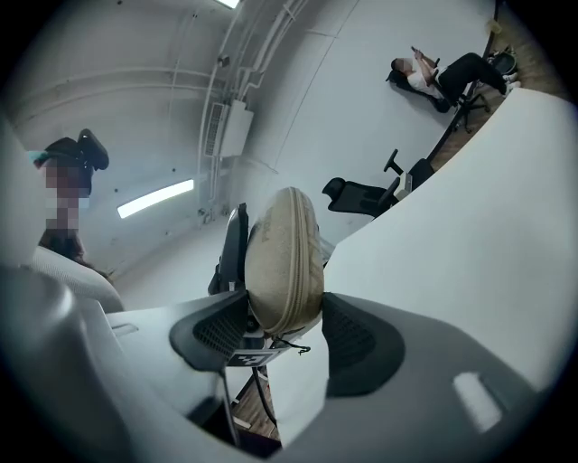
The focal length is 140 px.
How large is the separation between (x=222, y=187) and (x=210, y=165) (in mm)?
580

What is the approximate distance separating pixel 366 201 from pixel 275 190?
5.698ft

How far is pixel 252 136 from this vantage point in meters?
2.180

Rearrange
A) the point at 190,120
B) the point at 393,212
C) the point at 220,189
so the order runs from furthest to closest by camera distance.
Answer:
the point at 220,189
the point at 190,120
the point at 393,212

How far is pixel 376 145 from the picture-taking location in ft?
4.716

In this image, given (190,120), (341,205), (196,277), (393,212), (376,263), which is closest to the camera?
(376,263)

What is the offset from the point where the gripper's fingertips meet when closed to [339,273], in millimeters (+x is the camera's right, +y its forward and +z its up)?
(171, 299, -100)

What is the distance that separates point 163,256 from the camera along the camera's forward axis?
2.024 m

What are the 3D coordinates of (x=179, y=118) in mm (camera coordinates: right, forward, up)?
(-1544, 1335, 1521)

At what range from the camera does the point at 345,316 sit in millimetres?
66

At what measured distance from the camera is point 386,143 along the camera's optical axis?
1358mm

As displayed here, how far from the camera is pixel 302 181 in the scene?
7.134 ft

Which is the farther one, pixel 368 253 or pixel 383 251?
pixel 368 253

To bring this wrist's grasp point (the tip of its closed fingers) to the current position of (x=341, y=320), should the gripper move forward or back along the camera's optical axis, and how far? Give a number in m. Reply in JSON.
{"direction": "back", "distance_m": 0.039}

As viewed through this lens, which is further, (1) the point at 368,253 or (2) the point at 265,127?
(2) the point at 265,127

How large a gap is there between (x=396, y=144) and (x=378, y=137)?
9.42 inches

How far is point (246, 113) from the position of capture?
1.697 metres

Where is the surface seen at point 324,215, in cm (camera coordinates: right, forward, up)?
(62.8, 225.8, 16.6)

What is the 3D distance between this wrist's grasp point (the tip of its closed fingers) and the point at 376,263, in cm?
26.4

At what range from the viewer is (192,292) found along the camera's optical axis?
1911 millimetres

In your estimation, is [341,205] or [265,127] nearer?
[341,205]

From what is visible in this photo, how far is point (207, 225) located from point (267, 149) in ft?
6.975

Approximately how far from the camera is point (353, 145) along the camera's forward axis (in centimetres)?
157.5

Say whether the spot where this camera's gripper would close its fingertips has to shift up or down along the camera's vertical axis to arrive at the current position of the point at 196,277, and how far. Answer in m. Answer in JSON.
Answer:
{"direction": "down", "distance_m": 0.872}

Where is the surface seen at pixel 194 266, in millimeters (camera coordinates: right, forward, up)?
(-1723, 2198, -758)

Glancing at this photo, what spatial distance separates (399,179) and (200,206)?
3.083 meters

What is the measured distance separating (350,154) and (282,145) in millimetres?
1077
